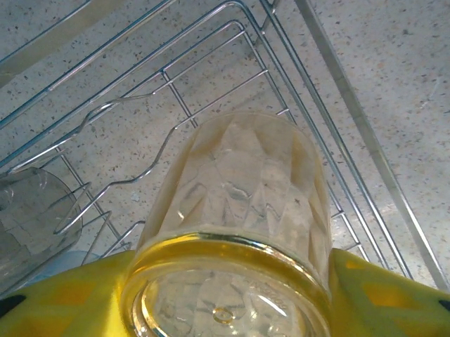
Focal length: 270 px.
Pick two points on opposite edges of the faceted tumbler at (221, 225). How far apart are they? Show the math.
Real span ~ 5.6 cm
Edge pixels: (146, 225), (329, 225)
Span in pixels = 329 - 146 = 183 px
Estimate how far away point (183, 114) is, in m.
0.229
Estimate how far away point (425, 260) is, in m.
0.232
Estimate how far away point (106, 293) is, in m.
0.066
